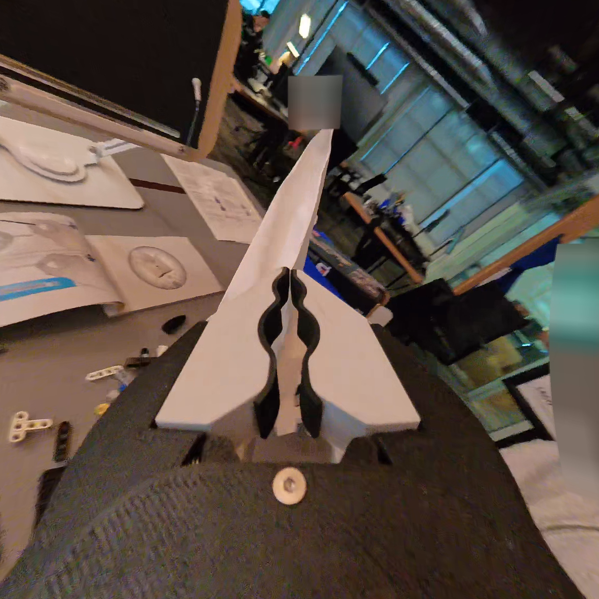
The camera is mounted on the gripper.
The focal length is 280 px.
Q1. How far back from the lens is the surface at (187, 584)?
A) 4 mm B) 40 mm C) 9 mm D) 18 mm
A1. B)

Q2. Work out how far the surface at (375, 316) is from the camera's viewpoint.
A) 1282 mm B) 626 mm
A2. B)

Q3. Determine the distance from the surface at (375, 316) to the surface at (187, 584).
A) 1329 mm B) 284 mm C) 614 mm
A3. C)

Q4. Please compute the straight-line distance between the surface at (579, 99) and the surface at (92, 437).
A) 5147 mm B) 3277 mm
A4. A)

Q5. Can you tell how far the surface at (270, 499) is from the camera?
A) 25 mm B) 69 mm C) 35 mm D) 49 mm
A5. D)

Q6. What is the depth value of the surface at (236, 292)?
A) 649 mm B) 313 mm C) 151 mm D) 72 mm
A6. C)

